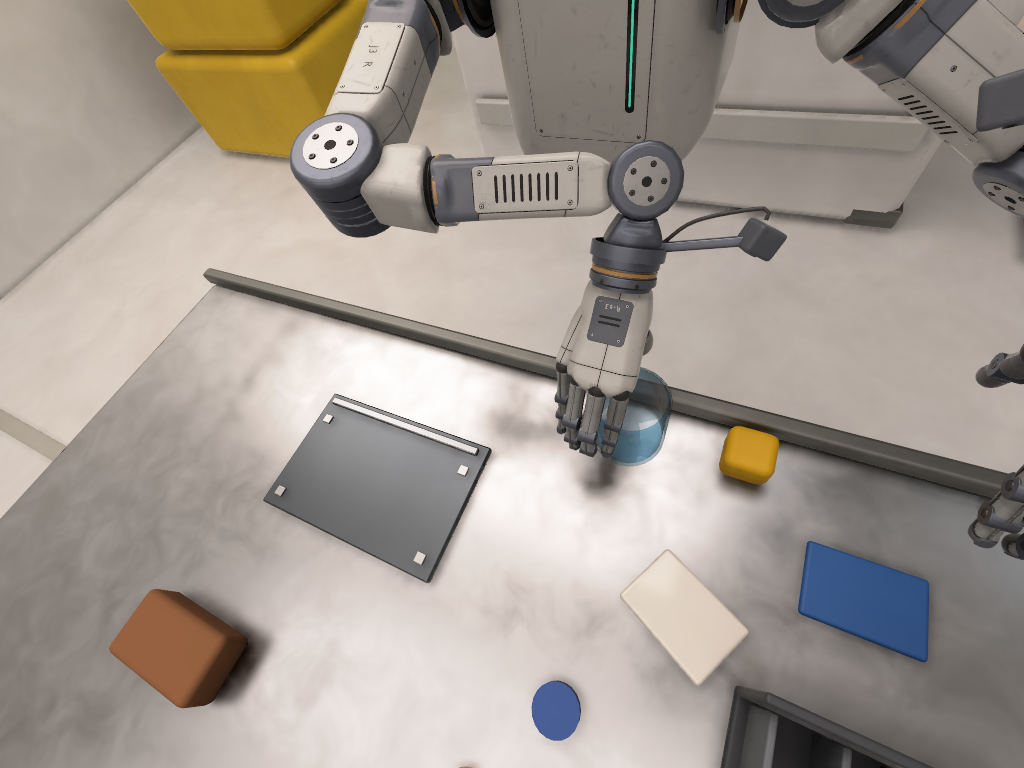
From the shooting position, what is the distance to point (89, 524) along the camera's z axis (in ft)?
2.06

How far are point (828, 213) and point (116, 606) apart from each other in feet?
7.37

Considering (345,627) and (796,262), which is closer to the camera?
(345,627)

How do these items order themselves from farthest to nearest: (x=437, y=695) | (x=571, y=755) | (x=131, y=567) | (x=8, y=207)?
(x=8, y=207) > (x=131, y=567) > (x=437, y=695) > (x=571, y=755)

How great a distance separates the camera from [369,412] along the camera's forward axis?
61.5 cm

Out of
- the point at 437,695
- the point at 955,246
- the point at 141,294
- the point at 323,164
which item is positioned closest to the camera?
the point at 323,164

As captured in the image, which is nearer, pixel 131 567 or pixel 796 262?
pixel 131 567

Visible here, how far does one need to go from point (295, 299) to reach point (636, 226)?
60.7 centimetres

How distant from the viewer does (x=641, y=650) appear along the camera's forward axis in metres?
0.43

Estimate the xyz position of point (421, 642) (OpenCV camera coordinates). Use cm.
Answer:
(-9.6, 27.3, 47.4)

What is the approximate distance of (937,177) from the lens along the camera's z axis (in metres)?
1.75

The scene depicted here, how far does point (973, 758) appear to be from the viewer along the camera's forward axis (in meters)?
0.36

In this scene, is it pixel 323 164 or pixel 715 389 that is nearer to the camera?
pixel 323 164

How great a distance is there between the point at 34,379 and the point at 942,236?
3883 millimetres

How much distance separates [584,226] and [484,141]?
0.62m

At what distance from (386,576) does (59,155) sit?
11.812 feet

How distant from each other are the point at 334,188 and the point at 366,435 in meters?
0.33

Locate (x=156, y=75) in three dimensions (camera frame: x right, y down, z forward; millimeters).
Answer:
(-2311, -2006, 2918)

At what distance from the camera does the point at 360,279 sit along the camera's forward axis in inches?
81.46

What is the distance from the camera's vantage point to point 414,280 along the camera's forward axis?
78.70 inches

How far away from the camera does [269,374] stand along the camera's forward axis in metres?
0.71

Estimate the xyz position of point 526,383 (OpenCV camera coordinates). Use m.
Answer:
(0.020, -0.001, 0.614)

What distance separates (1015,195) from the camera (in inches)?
15.28
